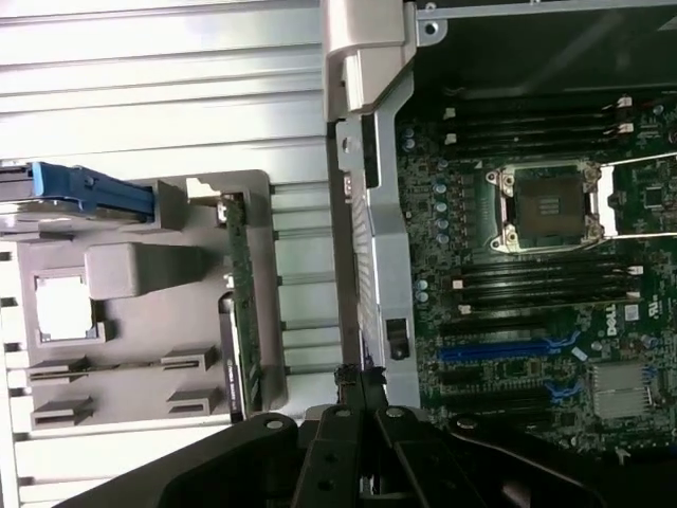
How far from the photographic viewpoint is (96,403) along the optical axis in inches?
14.11

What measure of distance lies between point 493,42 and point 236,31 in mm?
226

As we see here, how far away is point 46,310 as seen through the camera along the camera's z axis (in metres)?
0.341

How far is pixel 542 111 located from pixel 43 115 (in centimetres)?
42.8

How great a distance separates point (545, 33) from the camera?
229mm

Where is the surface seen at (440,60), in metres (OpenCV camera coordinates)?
(0.066, -0.128, 0.267)

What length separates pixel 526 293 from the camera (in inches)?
13.67

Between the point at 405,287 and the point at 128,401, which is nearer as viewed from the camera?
the point at 405,287

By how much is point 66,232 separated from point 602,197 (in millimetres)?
445

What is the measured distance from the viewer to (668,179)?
348mm

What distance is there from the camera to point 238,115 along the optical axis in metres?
0.360

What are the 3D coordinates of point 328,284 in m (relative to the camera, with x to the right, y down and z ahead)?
(-0.008, 0.022, 0.365)

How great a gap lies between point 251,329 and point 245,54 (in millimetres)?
235

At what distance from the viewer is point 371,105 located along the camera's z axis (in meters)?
0.201

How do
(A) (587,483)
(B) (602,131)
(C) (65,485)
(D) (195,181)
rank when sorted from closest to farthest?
(A) (587,483)
(D) (195,181)
(B) (602,131)
(C) (65,485)

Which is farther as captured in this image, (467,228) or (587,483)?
(467,228)

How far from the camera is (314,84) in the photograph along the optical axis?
0.359 m

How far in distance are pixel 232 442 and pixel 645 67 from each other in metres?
0.373

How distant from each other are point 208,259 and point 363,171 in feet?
0.644

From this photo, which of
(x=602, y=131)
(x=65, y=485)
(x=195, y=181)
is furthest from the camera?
(x=65, y=485)

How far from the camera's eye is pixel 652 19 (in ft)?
0.756

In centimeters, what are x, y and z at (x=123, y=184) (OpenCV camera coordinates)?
(-14.3, -5.0, 27.6)

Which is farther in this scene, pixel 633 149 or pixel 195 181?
pixel 633 149
